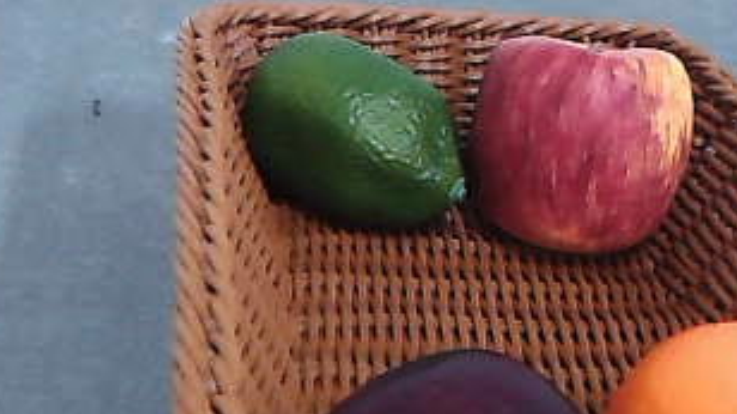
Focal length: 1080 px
Check the length of the green fruit near (350, 132). Give it in centimetres.
8.0 cm.
What's the green fruit near (350, 132)'s width? Give it in centimetres.
5.6 cm.
Is the apple near (585, 128) more than 10 cm wide, edge to edge? Write 1 for yes and 0 for no.
0
